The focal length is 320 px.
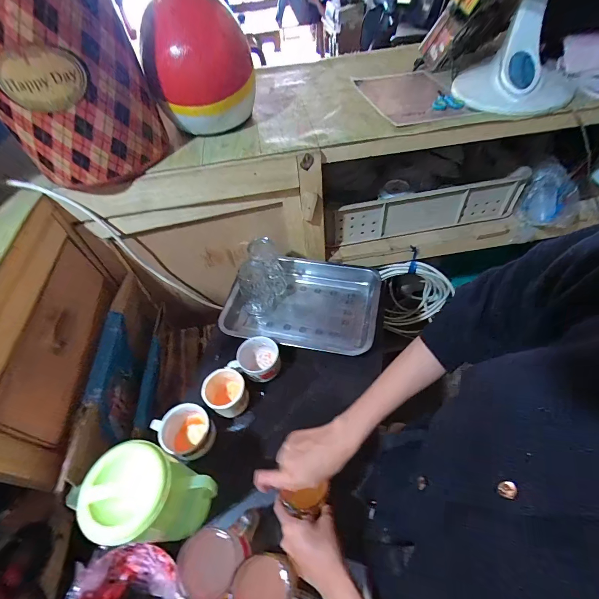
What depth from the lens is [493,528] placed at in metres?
0.229

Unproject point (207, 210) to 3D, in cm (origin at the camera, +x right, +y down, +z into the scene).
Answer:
(-21.9, -21.1, 75.7)

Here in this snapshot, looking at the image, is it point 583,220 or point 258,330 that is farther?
point 583,220

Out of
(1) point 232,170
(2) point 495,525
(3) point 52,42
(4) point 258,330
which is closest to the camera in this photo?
(2) point 495,525

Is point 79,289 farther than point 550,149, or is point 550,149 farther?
point 550,149

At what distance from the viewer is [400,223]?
940 mm

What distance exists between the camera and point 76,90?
1.776ft

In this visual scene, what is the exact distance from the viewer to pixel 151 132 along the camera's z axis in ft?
2.205

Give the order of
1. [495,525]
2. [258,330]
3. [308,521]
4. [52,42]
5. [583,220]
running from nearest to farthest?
1. [495,525]
2. [308,521]
3. [52,42]
4. [258,330]
5. [583,220]

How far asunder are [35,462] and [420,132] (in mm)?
962

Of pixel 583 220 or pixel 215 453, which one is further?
pixel 583 220

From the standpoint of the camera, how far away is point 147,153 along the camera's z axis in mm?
676

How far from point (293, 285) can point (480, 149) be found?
0.764m

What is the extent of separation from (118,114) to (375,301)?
0.636 m

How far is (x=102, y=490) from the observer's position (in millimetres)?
396

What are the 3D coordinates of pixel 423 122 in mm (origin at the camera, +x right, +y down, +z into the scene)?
(280, -400, 721)

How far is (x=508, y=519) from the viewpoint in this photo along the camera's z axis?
221 mm

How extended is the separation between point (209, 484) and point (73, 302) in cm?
48.7

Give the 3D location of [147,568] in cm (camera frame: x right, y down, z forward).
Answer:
(-23.2, 40.9, 48.6)

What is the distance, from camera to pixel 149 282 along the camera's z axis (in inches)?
34.83

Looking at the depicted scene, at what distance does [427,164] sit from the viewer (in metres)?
1.030

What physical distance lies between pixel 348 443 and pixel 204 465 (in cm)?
31.4

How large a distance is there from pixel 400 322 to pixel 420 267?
0.858ft
